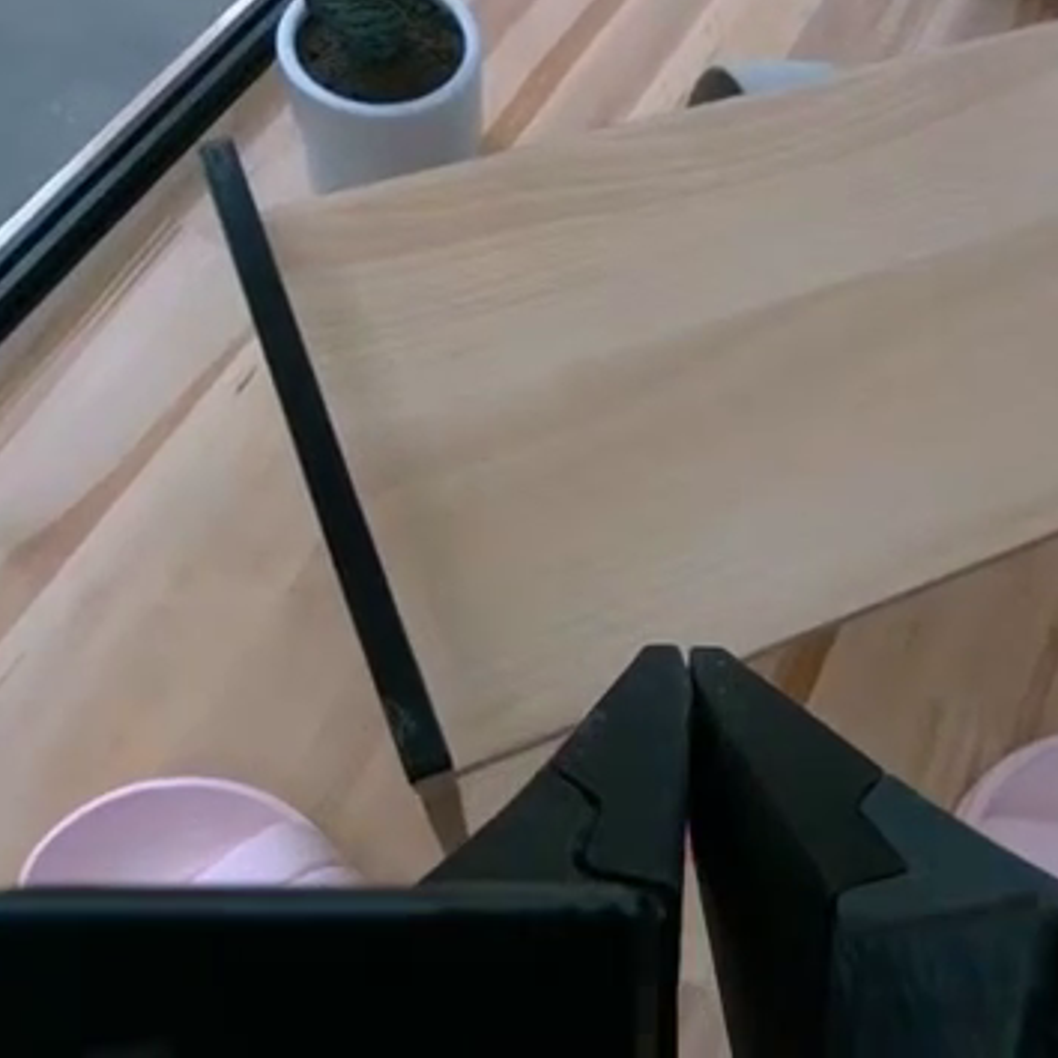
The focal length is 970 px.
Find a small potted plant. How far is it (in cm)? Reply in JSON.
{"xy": [378, 40], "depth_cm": 43.0}
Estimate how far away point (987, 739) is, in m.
0.43
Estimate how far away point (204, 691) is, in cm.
39.6
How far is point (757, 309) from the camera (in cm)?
32.3
